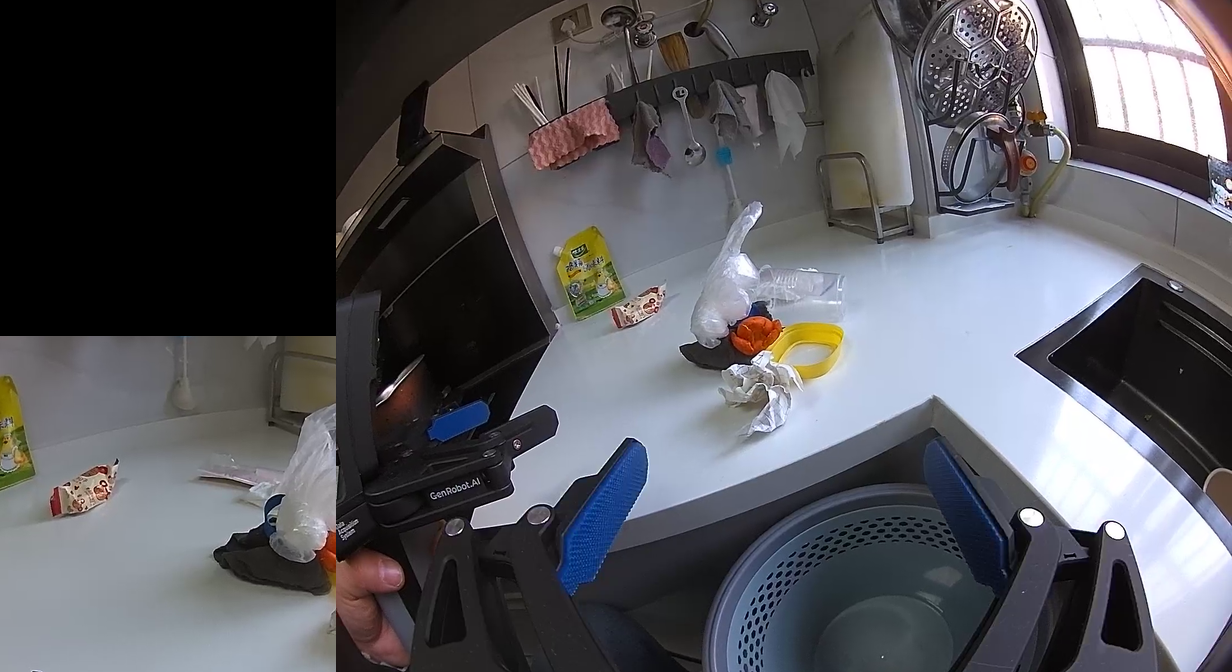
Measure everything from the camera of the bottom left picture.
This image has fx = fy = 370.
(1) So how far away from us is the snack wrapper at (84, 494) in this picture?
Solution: The snack wrapper at (84, 494) sits about 0.444 m away.
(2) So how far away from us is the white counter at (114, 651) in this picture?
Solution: The white counter at (114, 651) sits about 0.246 m away.
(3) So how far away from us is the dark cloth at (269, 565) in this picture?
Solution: The dark cloth at (269, 565) sits about 0.288 m away.
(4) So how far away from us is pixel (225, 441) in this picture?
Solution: Pixel (225, 441) sits about 0.662 m away.
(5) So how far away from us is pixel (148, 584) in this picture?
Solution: Pixel (148, 584) sits about 0.314 m away.
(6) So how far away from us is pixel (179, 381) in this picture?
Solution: Pixel (179, 381) sits about 0.652 m away.
